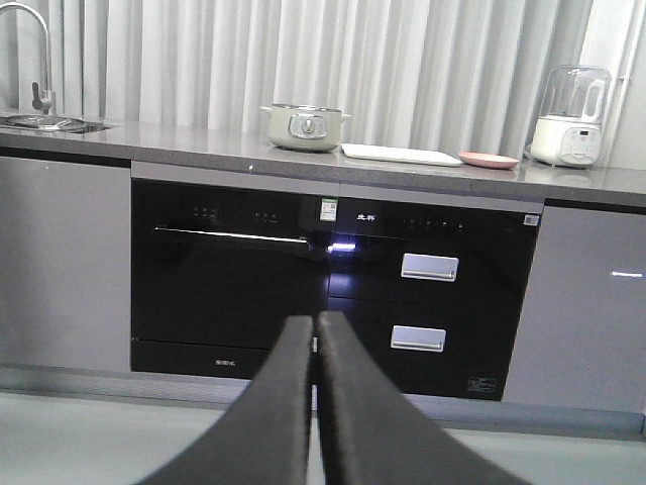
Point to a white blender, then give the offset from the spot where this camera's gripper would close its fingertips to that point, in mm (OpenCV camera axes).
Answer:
(572,115), offset (976, -429, 1767)

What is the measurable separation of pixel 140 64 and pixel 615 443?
2.171m

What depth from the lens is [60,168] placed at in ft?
4.589

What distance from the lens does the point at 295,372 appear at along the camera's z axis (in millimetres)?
88

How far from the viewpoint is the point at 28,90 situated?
1.919 m

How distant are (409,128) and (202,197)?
3.160 ft

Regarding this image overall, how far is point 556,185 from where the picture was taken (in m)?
1.422

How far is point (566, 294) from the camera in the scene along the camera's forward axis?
1524 millimetres

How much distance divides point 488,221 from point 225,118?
3.684 feet

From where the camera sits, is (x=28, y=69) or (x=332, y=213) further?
(x=28, y=69)

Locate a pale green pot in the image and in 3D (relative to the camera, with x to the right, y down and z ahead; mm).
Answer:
(305, 125), at (-20, -300, 1557)

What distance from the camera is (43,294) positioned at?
1.502 meters

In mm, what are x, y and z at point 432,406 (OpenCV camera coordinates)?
(393, 601, 1641)

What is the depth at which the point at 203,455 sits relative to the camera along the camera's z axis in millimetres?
65

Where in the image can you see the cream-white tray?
(401,154)

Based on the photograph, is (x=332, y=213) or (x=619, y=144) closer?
(x=332, y=213)

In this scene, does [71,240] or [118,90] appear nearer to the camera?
[71,240]

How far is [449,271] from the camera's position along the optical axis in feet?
4.943

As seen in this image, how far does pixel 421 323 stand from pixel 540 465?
0.542 m

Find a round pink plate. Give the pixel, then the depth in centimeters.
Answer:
(490, 158), 170.2 centimeters

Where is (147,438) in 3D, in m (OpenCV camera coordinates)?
(-0.479, 0.631, 1.475)
